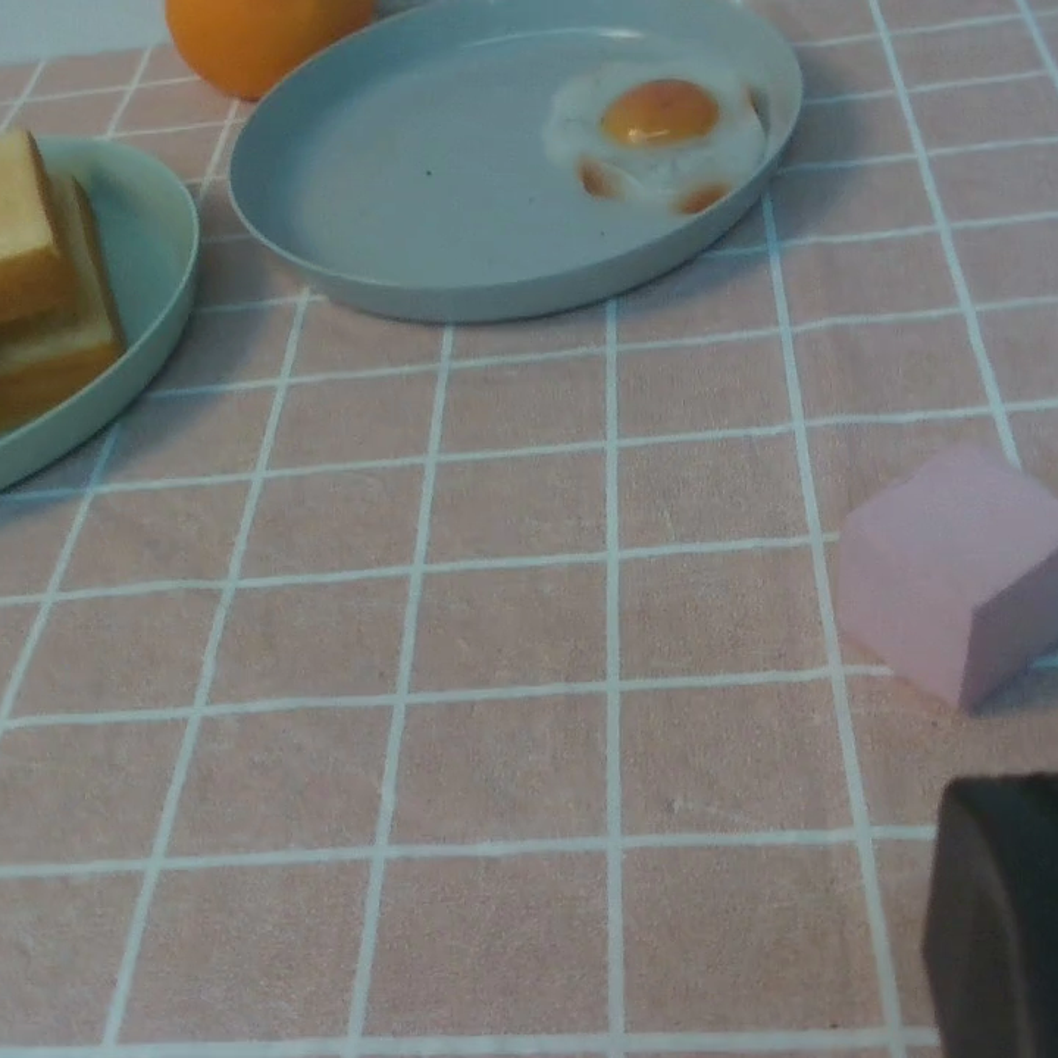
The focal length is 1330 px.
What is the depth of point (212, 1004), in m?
0.254
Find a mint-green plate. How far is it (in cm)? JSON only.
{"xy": [140, 200], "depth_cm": 44.9}
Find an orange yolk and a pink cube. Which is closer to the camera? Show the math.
Orange yolk: pixel (663, 115), depth ~ 43.7 cm
Pink cube: pixel (963, 556), depth ~ 25.3 cm
Comparison: 25.3 < 43.7
Closer: pink cube
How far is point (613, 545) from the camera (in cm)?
31.9
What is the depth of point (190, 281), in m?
0.395
